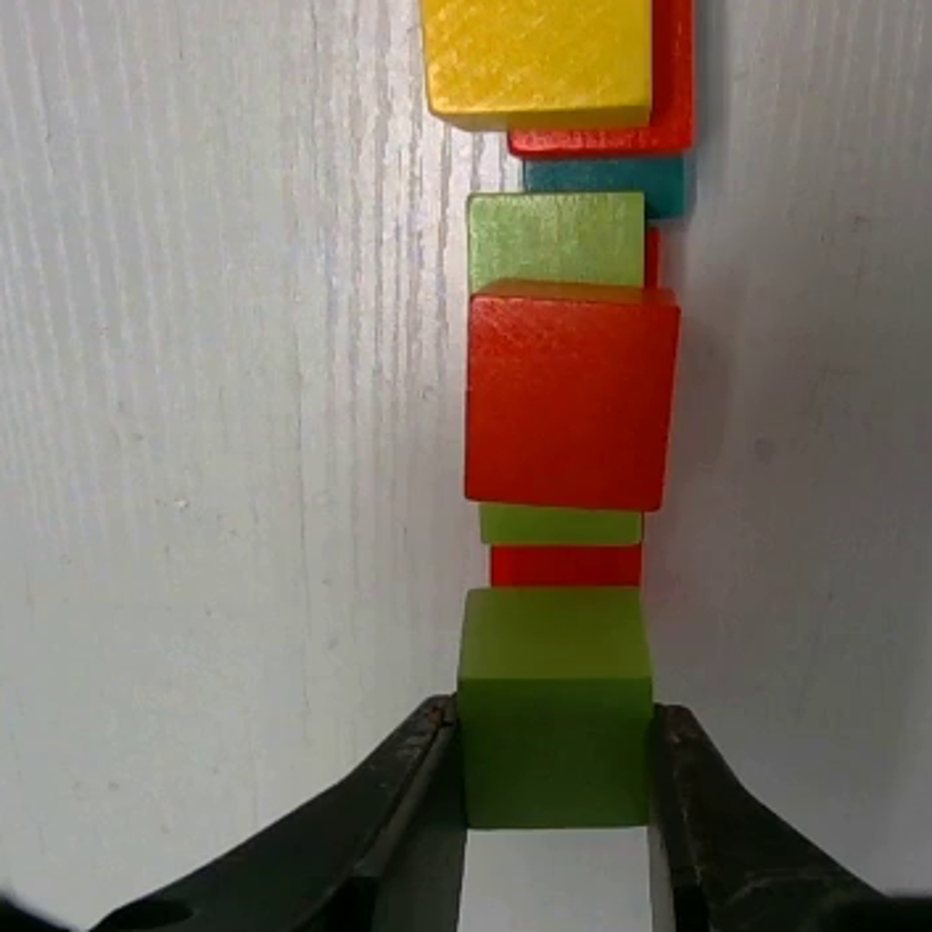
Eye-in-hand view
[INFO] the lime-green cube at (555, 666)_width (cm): 2.5
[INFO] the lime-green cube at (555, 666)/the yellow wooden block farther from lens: lime-green cube
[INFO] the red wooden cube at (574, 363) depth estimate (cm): 12.2
